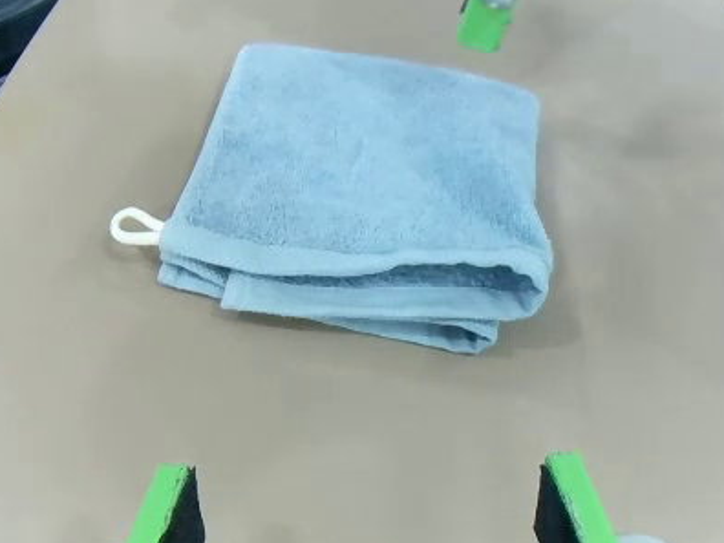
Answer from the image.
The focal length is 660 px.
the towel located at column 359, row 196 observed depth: 35.7 centimeters
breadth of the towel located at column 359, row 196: 19.1 centimeters
